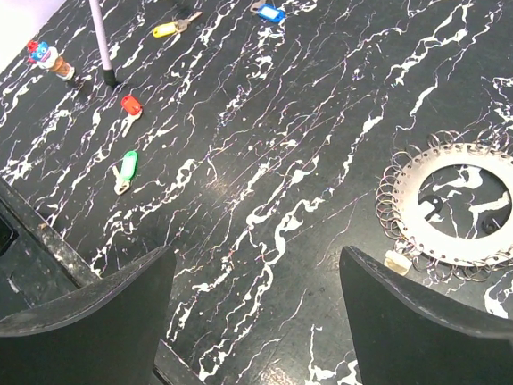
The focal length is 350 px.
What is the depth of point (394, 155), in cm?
40.5
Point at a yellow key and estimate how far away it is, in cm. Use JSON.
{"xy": [167, 29], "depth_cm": 60.2}
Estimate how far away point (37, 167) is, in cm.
58.1
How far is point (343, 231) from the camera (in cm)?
39.2
